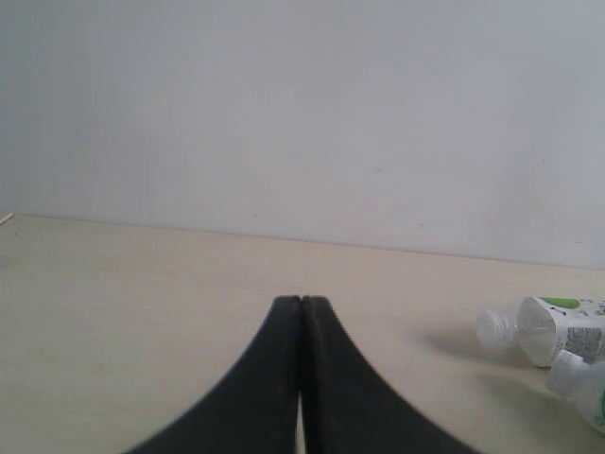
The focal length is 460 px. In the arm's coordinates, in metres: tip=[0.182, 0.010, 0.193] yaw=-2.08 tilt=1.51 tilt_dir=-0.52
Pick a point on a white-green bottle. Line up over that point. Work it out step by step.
White-green bottle: at (546, 326)
Where the gripper would land: below the image
Offset right in the image ≈ 0.273 m
Offset up in the image ≈ 0.290 m
Image right, in the arm's axes = (cos(yaw), sin(yaw)) = (cos(-2.08), sin(-2.08)) = (-0.487, -0.873)
Image up, in the arm's axes = (-sin(yaw), cos(yaw)) = (0.873, -0.487)
Move = offset right × image right + offset up × image up = 0.273 × (-0.487, -0.873) + 0.290 × (0.873, -0.487) = (0.120, -0.380) m
Target = tip + move = (0.182, 0.010) + (0.120, -0.380) = (0.302, -0.370) m
Length of the move = √(0.120² + (-0.380)²) = 0.398 m
Lined up to begin with (within 0.02 m)? 0.398 ≥ 0.02, so no
